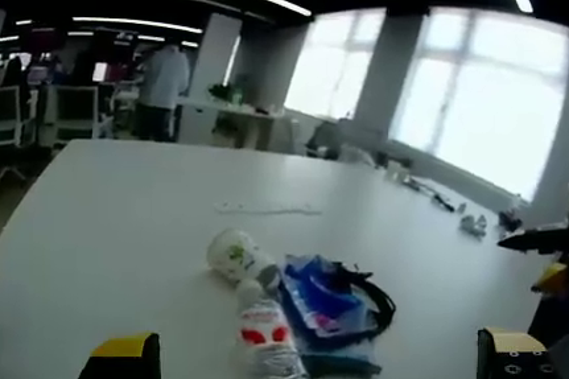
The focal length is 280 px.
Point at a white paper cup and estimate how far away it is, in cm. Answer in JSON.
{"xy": [234, 254], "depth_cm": 35.5}
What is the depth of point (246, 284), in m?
0.33
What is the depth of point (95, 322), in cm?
22.5
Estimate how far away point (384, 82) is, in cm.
298.3
